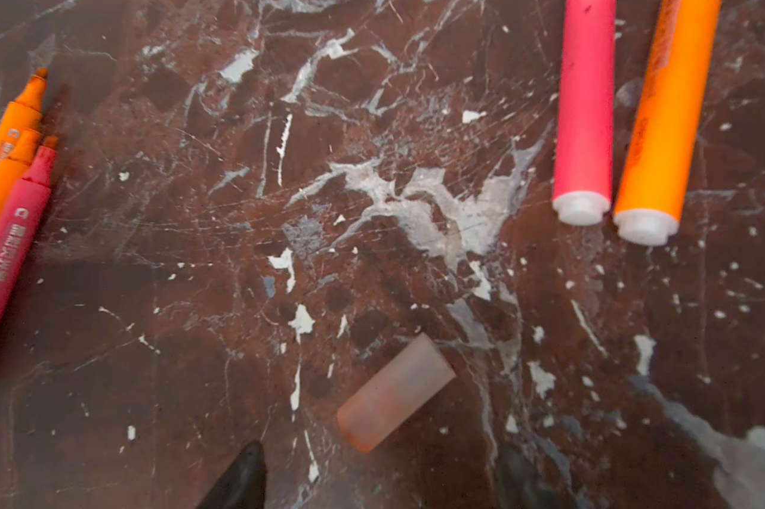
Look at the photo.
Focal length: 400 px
right or left: where does the pink pen located at x=582, y=187 have to go to get to the translucent pinkish pen cap located at x=415, y=375?
=> left
What horizontal direction, left or right, takes the orange pen located at x=653, y=185 to the translucent pinkish pen cap located at x=415, y=375 in this picture?
=> left
To put the translucent pinkish pen cap located at x=415, y=375 at the orange pen located at x=653, y=185, which way in the frame must it move? Answer with up or down.
=> up
If someone slid the translucent pinkish pen cap located at x=415, y=375 over to the pink pen located at x=582, y=187, would it travel up or down in the frame?
=> up
